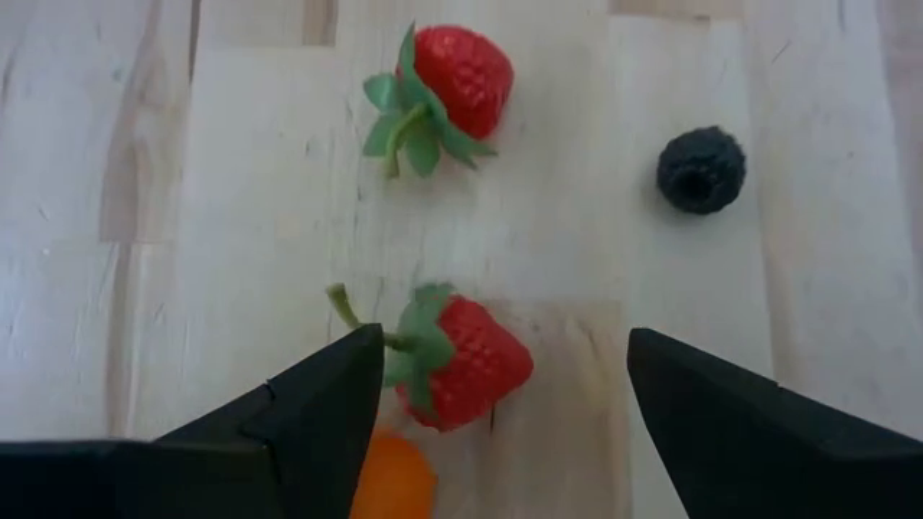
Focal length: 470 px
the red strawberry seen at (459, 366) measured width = 30 millimeters
